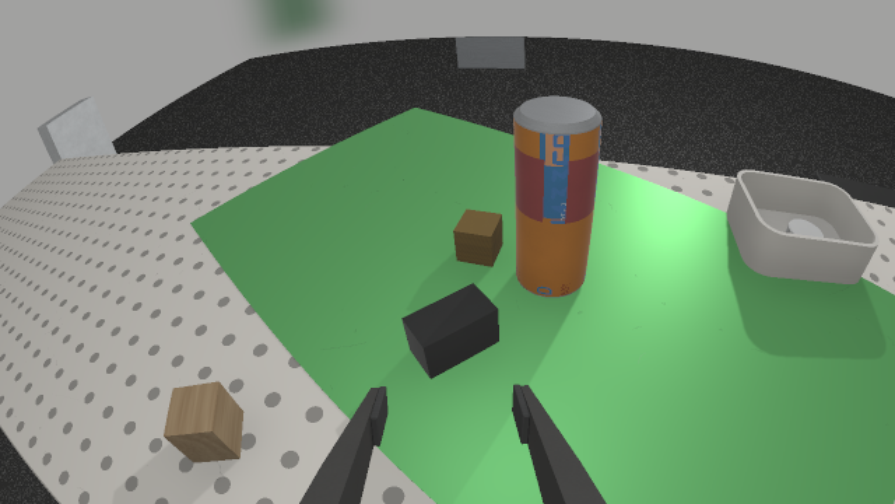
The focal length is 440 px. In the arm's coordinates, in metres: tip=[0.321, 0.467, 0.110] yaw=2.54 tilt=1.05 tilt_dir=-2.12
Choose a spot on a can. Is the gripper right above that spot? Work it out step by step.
Can: at (554, 192)
Spot straight below the gripper: (466, 483)
Error right in the image ≈ 0.063 m
Error up in the image ≈ 0.131 m
Image right, in the arm's axes = (cos(yaw), sin(yaw)) = (cos(2.54), sin(2.54)) = (-0.824, 0.566)
Image up, in the arm's axes = (-sin(yaw), cos(yaw)) = (-0.566, -0.824)
Move = error right · image right + error up · image up = 0.063 · (-0.824, 0.566) + 0.131 · (-0.566, -0.824) = (-0.126, -0.072) m
New position = tip + move = (0.321, 0.467) + (-0.126, -0.072) = (0.195, 0.395) m
Distance to move = √((-0.126)² + (-0.072)²) = 0.145 m
Lined up (within 0.02 m)? 0.145 ≥ 0.02, so no
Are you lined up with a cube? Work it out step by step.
Cube: at (478, 237)
Spot straight below the gripper: (466, 483)
Error right in the image ≈ 0.018 m
Error up in the image ≈ 0.176 m
Image right, in the arm's axes = (cos(yaw), sin(yaw)) = (cos(2.54), sin(2.54)) = (-0.824, 0.566)
Image up, in the arm's axes = (-sin(yaw), cos(yaw)) = (-0.566, -0.824)
Move = error right · image right + error up · image up = 0.018 · (-0.824, 0.566) + 0.176 · (-0.566, -0.824) = (-0.114, -0.135) m
New position = tip + move = (0.321, 0.467) + (-0.114, -0.135) = (0.207, 0.332) m
Distance to move = √((-0.114)² + (-0.135)²) = 0.177 m
Lined up (within 0.02 m)? 0.177 ≥ 0.02, so no
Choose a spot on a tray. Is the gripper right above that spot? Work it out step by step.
Tray: at (797, 249)
Spot straight below the gripper: (466, 483)
Error right in the image ≈ 0.274 m
Error up in the image ≈ 0.124 m
Image right, in the arm's axes = (cos(yaw), sin(yaw)) = (cos(2.54), sin(2.54)) = (-0.824, 0.566)
Image up, in the arm's axes = (-sin(yaw), cos(yaw)) = (-0.566, -0.824)
Move = error right · image right + error up · image up = 0.274 · (-0.824, 0.566) + 0.124 · (-0.566, -0.824) = (-0.296, 0.053) m
New position = tip + move = (0.321, 0.467) + (-0.296, 0.053) = (0.025, 0.520) m
Distance to move = √((-0.296)² + 0.053²) = 0.301 m
Lined up (within 0.02 m)? 0.301 ≥ 0.02, so no
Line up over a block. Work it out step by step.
Block: at (452, 329)
Spot straight below the gripper: (466, 483)
Error right in the image ≈ -0.003 m
Error up in the image ≈ 0.084 m
Image right, in the arm's axes = (cos(yaw), sin(yaw)) = (cos(2.54), sin(2.54)) = (-0.824, 0.566)
Image up, in the arm's axes = (-sin(yaw), cos(yaw)) = (-0.566, -0.824)
Move = error right · image right + error up · image up = -0.003 · (-0.824, 0.566) + 0.084 · (-0.566, -0.824) = (-0.045, -0.071) m
New position = tip + move = (0.321, 0.467) + (-0.045, -0.071) = (0.276, 0.396) m
Distance to move = √((-0.045)² + (-0.071)²) = 0.084 m
Lined up already (within 0.02 m)? 0.084 ≥ 0.02, so no
